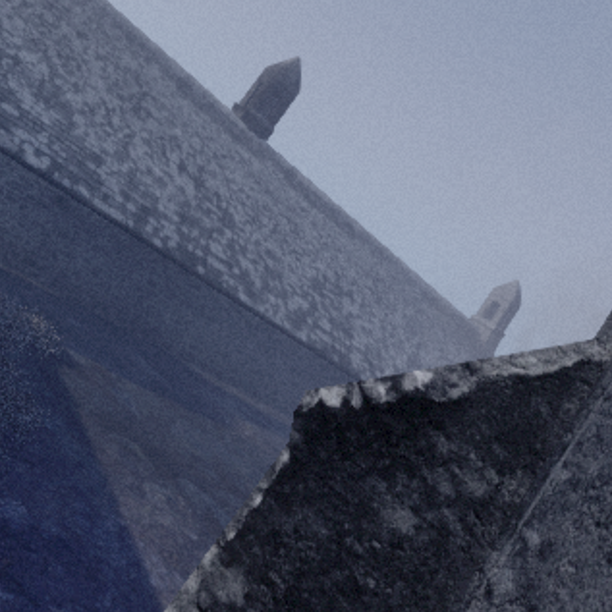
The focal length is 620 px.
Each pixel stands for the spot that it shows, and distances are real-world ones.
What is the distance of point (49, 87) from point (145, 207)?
4.89m

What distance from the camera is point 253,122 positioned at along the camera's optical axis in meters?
27.1

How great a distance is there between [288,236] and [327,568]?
954 inches

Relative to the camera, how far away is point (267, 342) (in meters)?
24.3

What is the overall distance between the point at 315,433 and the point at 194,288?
60.7 feet

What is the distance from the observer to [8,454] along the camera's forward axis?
938cm

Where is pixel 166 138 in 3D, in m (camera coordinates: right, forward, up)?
(-5.24, 22.06, 6.32)

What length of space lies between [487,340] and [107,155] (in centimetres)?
2966

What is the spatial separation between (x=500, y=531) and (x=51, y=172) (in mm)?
16981

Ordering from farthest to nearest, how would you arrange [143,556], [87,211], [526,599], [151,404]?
[87,211] > [151,404] > [143,556] > [526,599]

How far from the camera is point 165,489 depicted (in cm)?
1222

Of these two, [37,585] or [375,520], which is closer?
[375,520]

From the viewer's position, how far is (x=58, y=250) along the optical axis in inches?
719

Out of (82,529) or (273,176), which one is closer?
(82,529)

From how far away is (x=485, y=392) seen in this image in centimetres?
320

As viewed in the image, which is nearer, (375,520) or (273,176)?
(375,520)

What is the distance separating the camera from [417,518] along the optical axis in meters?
3.20

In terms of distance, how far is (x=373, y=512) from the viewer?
10.8ft

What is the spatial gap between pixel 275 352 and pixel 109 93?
1159 centimetres

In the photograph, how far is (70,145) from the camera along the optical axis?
18.0 metres

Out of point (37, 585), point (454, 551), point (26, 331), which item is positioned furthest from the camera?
point (26, 331)

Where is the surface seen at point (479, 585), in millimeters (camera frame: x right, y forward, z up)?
(706, 2942, -1129)

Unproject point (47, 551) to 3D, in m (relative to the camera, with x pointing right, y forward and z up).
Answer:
(-3.29, 8.22, -2.99)
